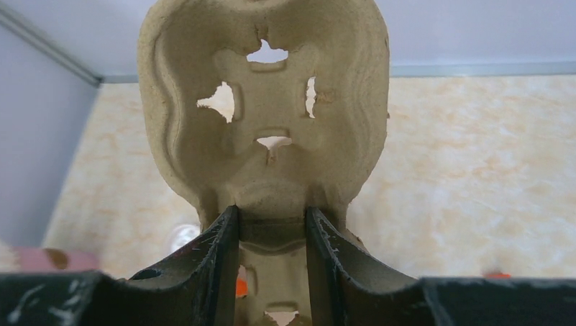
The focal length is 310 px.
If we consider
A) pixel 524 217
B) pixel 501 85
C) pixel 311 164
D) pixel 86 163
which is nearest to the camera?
pixel 311 164

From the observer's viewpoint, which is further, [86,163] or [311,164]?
[86,163]

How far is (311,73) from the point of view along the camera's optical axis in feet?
0.54

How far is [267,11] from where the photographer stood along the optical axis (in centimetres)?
13.1

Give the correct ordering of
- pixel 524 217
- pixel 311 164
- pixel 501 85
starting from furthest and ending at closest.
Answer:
1. pixel 501 85
2. pixel 524 217
3. pixel 311 164

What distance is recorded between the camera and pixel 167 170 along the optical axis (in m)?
0.14

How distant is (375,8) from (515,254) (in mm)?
483

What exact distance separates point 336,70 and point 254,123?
53 millimetres

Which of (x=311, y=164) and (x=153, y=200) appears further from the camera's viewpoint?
(x=153, y=200)

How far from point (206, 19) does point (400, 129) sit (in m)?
0.48

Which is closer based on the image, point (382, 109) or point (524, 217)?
point (382, 109)

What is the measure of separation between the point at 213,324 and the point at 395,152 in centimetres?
52.0

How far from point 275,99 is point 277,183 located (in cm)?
5.1

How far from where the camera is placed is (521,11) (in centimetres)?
45.7

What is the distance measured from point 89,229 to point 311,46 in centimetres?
70.5

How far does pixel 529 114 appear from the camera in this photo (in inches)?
20.07

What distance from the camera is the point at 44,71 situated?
28.66 inches

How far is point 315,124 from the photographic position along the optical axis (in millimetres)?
167

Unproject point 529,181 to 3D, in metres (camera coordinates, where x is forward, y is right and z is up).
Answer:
(0.477, 0.370, -0.029)

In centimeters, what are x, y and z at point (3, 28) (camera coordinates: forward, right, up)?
(64.5, -60.1, 28.4)

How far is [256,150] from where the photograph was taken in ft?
0.54

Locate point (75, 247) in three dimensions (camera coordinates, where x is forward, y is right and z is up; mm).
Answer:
(659, -463, -183)

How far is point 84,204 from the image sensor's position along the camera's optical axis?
2.265 feet
